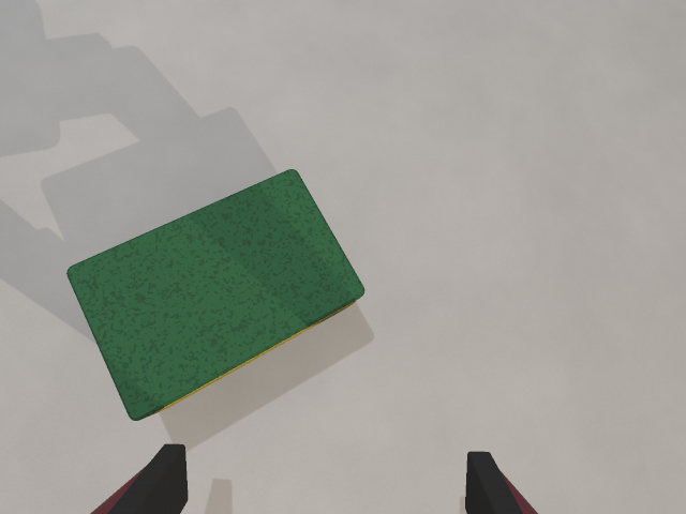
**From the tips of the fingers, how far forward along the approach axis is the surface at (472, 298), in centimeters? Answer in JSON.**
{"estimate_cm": 7}

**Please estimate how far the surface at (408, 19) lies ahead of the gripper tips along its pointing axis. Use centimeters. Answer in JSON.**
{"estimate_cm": 13}

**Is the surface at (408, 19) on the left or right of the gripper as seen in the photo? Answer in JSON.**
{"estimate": "right"}

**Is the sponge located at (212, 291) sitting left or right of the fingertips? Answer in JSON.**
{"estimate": "left"}

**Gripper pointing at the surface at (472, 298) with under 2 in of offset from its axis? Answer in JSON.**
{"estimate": false}

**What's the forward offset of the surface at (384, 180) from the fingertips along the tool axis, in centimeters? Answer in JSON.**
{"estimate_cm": 9}

